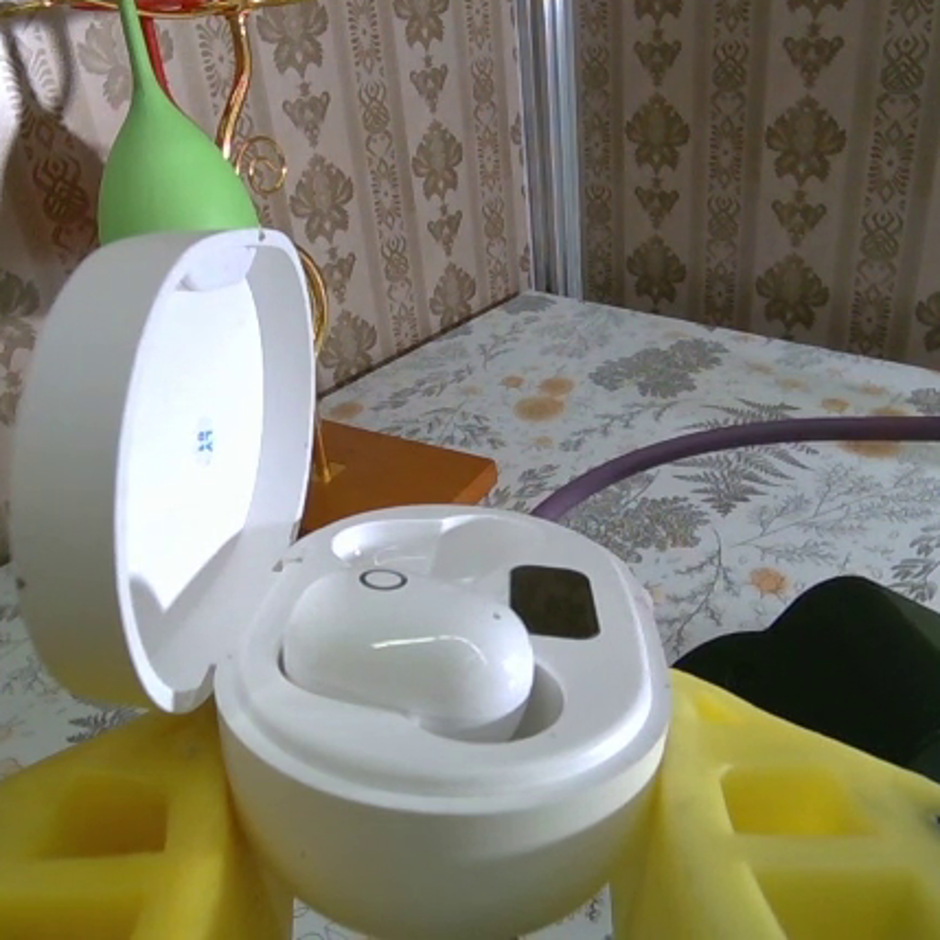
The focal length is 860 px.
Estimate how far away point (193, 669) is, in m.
0.079
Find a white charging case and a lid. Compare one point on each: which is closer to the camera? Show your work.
White charging case: pixel (461, 774), depth ≈ 6.2 cm
Lid: pixel (154, 470), depth ≈ 9.0 cm
Depths: 6.2 < 9.0
Closer: white charging case
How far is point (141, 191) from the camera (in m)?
0.390
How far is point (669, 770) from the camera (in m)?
0.070
